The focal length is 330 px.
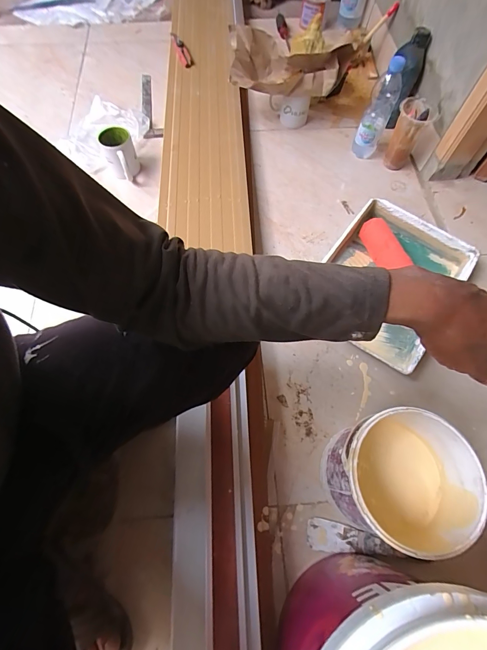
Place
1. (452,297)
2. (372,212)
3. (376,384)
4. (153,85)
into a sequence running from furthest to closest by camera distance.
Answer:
(153,85) → (372,212) → (376,384) → (452,297)

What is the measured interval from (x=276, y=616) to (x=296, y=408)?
317mm

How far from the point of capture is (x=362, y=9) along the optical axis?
118.9 centimetres

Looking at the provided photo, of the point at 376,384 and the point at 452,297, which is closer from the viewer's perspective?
the point at 452,297

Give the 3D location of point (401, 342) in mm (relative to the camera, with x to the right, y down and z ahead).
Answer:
(327, 36, 678)

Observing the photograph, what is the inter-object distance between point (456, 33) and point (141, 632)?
1.359 metres

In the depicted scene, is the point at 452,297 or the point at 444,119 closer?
the point at 452,297

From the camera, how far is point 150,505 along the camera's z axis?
0.576m

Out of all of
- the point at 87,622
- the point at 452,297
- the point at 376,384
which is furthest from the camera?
the point at 376,384

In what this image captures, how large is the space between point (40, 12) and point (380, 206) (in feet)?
5.446

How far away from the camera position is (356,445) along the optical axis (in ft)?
1.479

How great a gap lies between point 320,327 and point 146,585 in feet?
1.754

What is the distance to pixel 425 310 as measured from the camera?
248mm

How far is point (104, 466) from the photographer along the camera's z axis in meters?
0.583

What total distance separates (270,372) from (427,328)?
0.438 m

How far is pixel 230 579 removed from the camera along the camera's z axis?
0.472 meters

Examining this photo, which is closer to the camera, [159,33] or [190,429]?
[190,429]

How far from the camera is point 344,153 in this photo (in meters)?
0.926

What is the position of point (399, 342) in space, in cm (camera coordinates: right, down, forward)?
(32.3, 3.6, 67.8)

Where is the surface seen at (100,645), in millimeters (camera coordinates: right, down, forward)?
(-207, 465, 476)

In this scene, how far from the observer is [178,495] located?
538 millimetres

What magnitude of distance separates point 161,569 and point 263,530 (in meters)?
0.180

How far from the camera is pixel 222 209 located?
2.596ft
